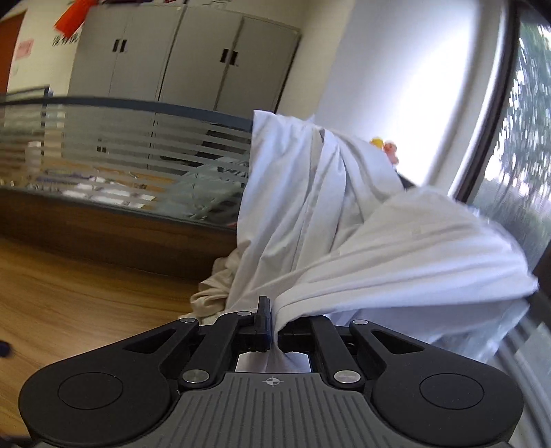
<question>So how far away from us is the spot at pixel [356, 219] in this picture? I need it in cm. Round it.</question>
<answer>From where the picture was taken, the spot at pixel [356, 219] is about 32 centimetres away.</answer>
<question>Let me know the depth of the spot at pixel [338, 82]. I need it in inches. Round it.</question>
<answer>Seen from the camera, the spot at pixel [338, 82] lies at a depth of 34 inches.</answer>
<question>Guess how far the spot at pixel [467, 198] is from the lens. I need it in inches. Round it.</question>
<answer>The distance from the camera to the spot at pixel [467, 198] is 40 inches.</answer>
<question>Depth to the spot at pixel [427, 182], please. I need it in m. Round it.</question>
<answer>Along the camera's viewing axis, the spot at pixel [427, 182] is 1.13 metres out.</answer>
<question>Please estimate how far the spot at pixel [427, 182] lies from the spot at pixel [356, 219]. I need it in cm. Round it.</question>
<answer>The direct distance between the spot at pixel [427, 182] and the spot at pixel [356, 219] works out to 108 centimetres.</answer>
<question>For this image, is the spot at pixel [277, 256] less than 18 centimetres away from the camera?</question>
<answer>no</answer>
